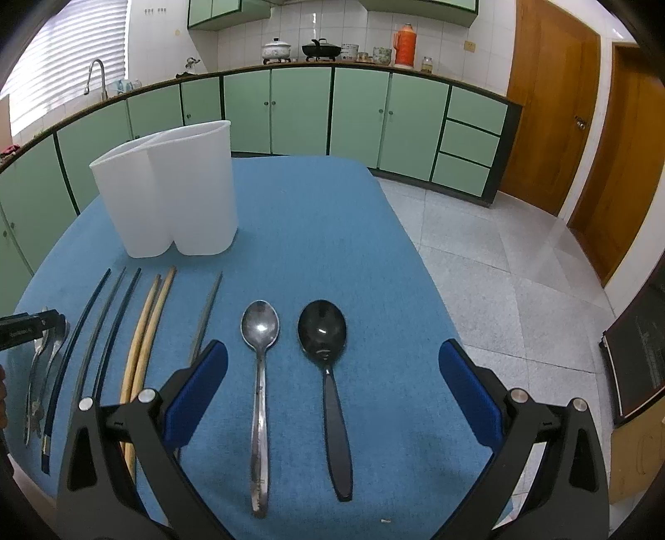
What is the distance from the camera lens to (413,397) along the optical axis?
0.150 metres

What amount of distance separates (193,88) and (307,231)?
1.851 metres

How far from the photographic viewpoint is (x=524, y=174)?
1.620m

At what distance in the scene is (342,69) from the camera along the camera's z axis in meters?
1.211

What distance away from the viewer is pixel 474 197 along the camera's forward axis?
1.477 meters

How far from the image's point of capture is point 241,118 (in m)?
1.639

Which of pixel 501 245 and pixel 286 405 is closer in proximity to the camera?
pixel 286 405

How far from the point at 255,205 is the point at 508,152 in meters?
1.608

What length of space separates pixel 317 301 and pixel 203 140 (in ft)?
0.510

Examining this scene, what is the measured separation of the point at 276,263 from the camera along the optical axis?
233mm

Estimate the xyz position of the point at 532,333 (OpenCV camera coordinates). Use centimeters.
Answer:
(80.5, 24.6, 78.6)

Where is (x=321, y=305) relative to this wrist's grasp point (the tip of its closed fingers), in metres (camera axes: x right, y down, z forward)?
(-0.010, -0.013, 0.051)

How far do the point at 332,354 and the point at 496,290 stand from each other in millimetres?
1050

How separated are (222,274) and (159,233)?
0.306 feet

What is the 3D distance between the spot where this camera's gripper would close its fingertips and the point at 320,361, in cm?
3.8

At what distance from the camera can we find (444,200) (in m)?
1.487

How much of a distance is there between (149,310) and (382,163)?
65.20 inches

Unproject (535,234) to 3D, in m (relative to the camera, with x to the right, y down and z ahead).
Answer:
(1.400, -0.266, 1.358)

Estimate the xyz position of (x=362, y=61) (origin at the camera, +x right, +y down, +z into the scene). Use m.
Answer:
(0.184, -1.388, 1.248)

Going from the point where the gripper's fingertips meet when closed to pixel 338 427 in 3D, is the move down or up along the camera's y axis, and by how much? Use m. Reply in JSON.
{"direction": "down", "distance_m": 0.051}

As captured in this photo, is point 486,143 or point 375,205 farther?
point 486,143

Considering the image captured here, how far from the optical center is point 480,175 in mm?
1363

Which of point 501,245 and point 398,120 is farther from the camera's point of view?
point 398,120

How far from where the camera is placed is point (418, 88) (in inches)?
45.42

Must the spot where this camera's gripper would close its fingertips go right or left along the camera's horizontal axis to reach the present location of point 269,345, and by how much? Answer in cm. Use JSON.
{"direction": "left", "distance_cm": 4.6}

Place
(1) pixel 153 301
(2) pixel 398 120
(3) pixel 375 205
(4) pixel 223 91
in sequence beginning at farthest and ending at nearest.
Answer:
1. (4) pixel 223 91
2. (2) pixel 398 120
3. (3) pixel 375 205
4. (1) pixel 153 301

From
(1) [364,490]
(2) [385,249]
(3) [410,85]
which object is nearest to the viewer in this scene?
(1) [364,490]
